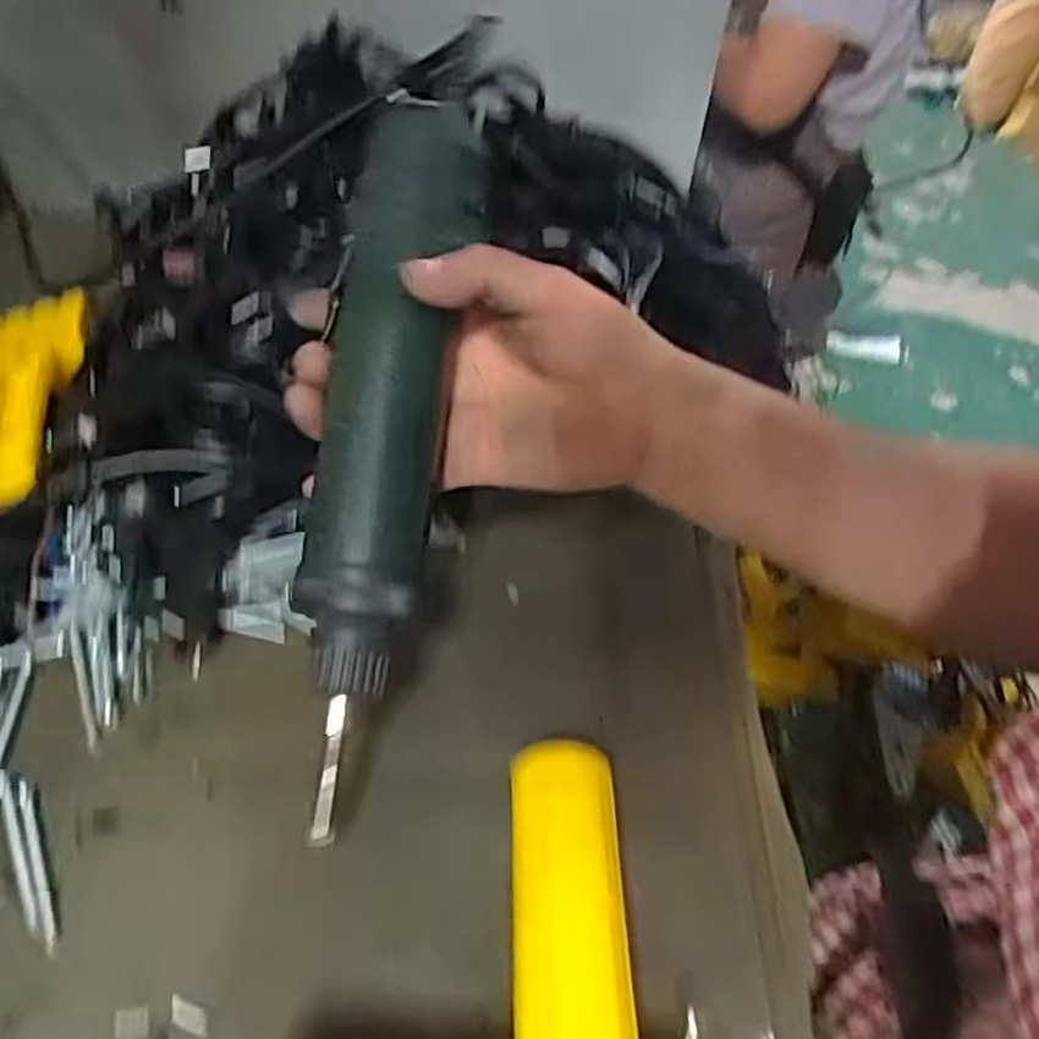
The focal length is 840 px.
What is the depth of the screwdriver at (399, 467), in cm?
29.1
